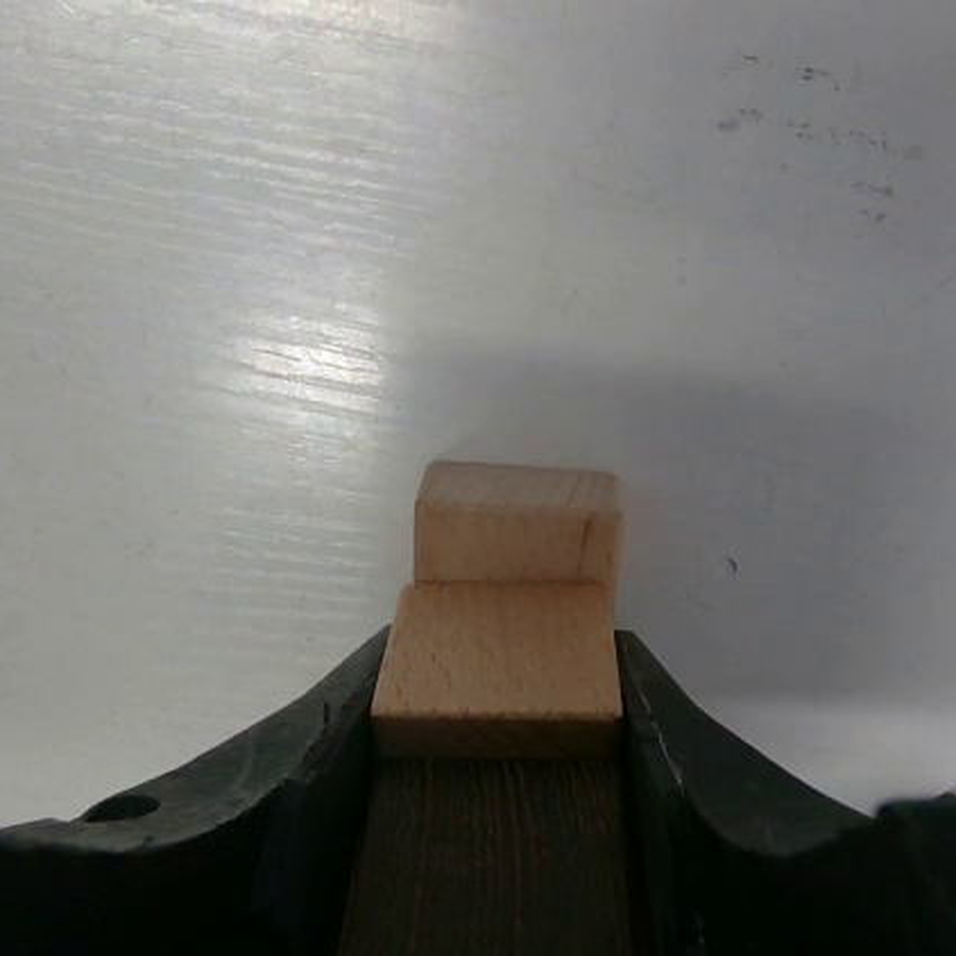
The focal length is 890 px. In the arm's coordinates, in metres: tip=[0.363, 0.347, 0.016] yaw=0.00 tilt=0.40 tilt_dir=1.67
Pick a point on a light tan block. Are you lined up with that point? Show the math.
Light tan block: pixel (501, 669)
Spot straight below the gripper: (509, 649)
Offset right in the picture ≈ 0.001 m
Offset up in the picture ≈ 0.017 m (measured in the arm's xy plane; from this camera angle, the point appears below the landing spot)
Picture right, in the arm's axes = (cos(yaw), sin(yaw)) = (cos(0.00), sin(0.00)) = (1.000, 0.000)
Picture up, in the arm's axes = (-sin(yaw), cos(yaw)) = (0.000, 1.000)
Move = offset right × picture right + offset up × picture up = 0.001 × (1.000, 0.000) + 0.017 × (0.000, 1.000) = (0.001, 0.017) m
Target = tip + move = (0.363, 0.347) + (0.001, 0.017) = (0.364, 0.364) m
Distance to move = √(0.001² + 0.017²) = 0.017 m
Lined up (within 0.02 m)? 0.017 < 0.02, so yes
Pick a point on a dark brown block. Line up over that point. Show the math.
Dark brown block: pixel (490, 871)
Spot straight below the gripper: (509, 649)
Offset right in the picture ≈ 0.002 m
Offset up in the picture ≈ 0.010 m (measured in the arm's xy plane; from this camera angle, the point appears below the landing spot)
Picture right, in the arm's axes = (cos(yaw), sin(yaw)) = (cos(0.00), sin(0.00)) = (1.000, 0.000)
Picture up, in the arm's axes = (-sin(yaw), cos(yaw)) = (0.000, 1.000)
Move = offset right × picture right + offset up × picture up = 0.002 × (1.000, 0.000) + 0.010 × (0.000, 1.000) = (0.002, 0.010) m
Target = tip + move = (0.363, 0.347) + (0.002, 0.010) = (0.365, 0.357) m
Distance to move = √(0.002² + 0.010²) = 0.010 m
Lined up before the move (within 0.02 m)? 0.010 < 0.02, so yes
